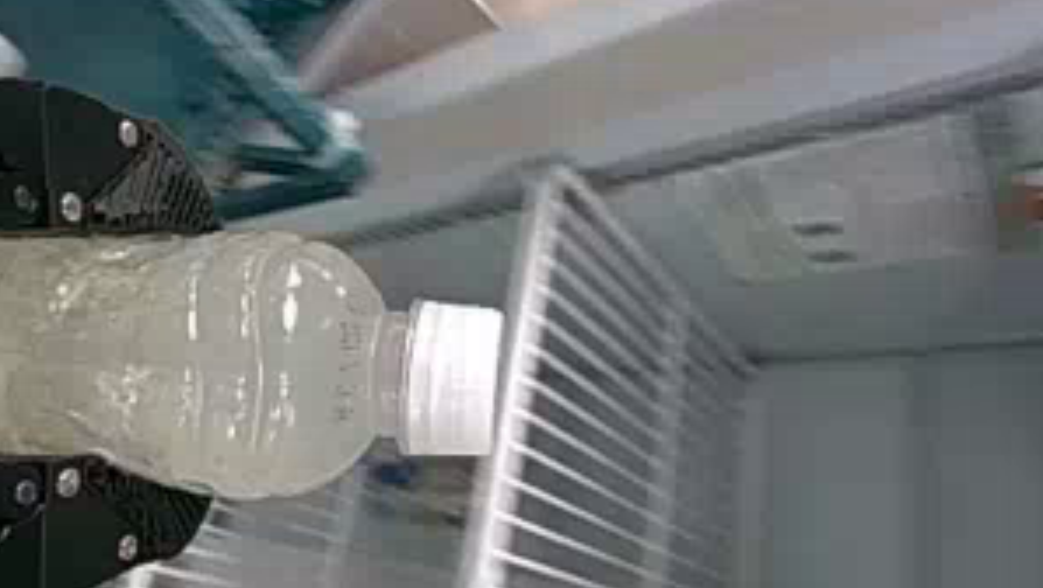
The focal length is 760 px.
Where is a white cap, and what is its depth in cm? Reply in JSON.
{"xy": [449, 400], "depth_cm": 14.5}
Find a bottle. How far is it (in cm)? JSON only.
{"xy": [208, 358], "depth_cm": 13.2}
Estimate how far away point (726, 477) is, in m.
0.597
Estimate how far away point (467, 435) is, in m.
0.147
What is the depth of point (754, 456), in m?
0.615
